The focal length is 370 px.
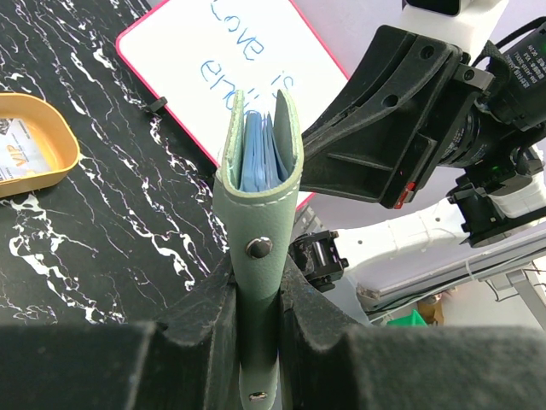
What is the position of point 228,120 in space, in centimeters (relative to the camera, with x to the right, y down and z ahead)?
(-7.8, -14.7, 64.5)

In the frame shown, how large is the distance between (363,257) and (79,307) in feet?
1.247

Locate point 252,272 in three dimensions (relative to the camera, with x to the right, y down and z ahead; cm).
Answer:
(-0.5, 1.7, 9.6)

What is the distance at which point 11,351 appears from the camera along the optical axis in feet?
0.102

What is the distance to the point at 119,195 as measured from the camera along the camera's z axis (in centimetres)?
49.1

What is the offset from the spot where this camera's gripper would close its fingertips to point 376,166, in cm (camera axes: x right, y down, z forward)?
(7.0, -4.3, 8.0)

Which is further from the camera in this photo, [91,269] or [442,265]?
[442,265]

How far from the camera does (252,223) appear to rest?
0.088m

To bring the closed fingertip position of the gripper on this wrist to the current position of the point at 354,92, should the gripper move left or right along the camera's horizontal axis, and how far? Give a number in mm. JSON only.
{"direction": "right", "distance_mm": 55}

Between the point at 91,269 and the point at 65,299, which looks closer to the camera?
the point at 65,299

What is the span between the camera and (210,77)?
0.632 meters

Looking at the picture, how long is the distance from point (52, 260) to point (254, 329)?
14.23 inches

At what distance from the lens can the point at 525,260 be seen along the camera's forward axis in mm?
712

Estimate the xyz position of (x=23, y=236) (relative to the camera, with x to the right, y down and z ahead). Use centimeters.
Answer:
(-25.9, 3.2, 37.3)

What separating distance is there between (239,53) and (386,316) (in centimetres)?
68.3

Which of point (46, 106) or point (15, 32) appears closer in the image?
point (46, 106)

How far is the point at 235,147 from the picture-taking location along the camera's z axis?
9.9 centimetres

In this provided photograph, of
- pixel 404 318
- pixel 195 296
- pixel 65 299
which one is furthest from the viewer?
pixel 404 318

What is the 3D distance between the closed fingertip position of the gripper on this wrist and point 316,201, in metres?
0.731

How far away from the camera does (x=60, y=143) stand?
43.1 centimetres

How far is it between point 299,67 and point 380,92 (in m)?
0.496

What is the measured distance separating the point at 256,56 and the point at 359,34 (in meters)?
0.205

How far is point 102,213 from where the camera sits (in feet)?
1.500

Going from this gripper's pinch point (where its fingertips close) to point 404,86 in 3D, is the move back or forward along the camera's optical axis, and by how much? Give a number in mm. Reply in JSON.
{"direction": "forward", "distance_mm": 59}

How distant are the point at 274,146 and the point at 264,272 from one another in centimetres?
3.5

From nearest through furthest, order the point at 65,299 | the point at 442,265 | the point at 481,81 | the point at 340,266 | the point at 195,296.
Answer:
1. the point at 195,296
2. the point at 481,81
3. the point at 65,299
4. the point at 340,266
5. the point at 442,265

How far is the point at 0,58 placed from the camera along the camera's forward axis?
1.471 ft
